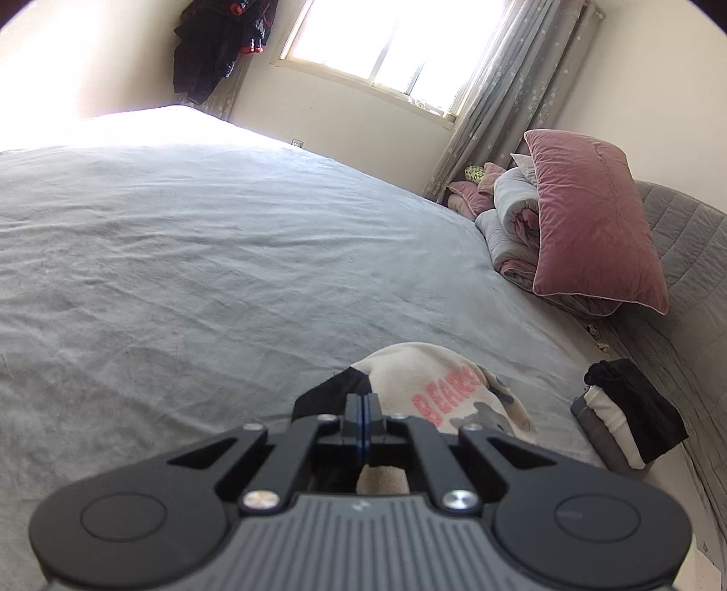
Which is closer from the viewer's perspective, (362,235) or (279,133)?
(362,235)

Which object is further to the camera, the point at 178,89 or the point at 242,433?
the point at 178,89

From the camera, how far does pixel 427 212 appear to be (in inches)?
48.07

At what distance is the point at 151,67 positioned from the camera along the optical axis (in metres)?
1.38

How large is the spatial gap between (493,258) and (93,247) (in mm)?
1019

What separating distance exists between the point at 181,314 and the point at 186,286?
5.3 centimetres

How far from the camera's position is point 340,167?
50.57 inches

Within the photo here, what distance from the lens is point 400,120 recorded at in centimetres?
213.9

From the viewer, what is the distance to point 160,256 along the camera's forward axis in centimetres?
37.1

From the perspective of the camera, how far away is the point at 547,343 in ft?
2.14

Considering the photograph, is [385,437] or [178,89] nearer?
[385,437]

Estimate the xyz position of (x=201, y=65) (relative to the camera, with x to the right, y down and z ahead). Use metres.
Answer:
(-1.026, -1.635, 1.539)

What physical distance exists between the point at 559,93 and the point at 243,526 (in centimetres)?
287.4

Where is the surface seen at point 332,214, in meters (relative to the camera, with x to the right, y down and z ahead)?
(-0.065, -0.244, 0.754)

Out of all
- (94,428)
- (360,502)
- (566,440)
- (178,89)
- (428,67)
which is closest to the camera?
(360,502)

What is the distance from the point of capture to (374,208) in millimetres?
936

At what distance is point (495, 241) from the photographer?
41.34 inches

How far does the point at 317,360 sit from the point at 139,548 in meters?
0.31

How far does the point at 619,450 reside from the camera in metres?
0.38

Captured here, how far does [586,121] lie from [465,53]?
3.446ft

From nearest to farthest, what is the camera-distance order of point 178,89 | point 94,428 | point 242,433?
point 242,433
point 94,428
point 178,89

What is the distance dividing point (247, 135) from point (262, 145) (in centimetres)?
13.7

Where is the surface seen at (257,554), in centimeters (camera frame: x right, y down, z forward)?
(-1.7, 3.9, 4.5)
